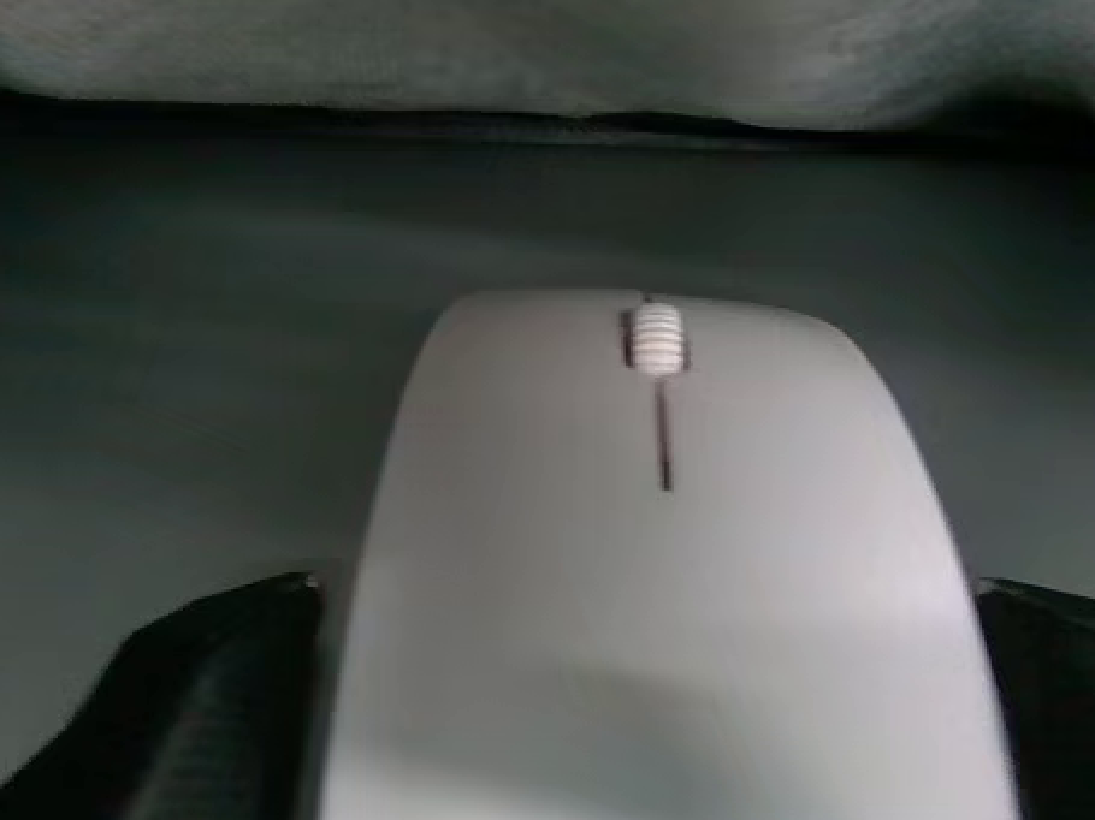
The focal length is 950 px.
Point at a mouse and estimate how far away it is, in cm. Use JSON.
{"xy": [667, 809], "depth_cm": 6.9}
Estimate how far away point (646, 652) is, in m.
0.08
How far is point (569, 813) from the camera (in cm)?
6.9
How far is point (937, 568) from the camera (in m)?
0.09
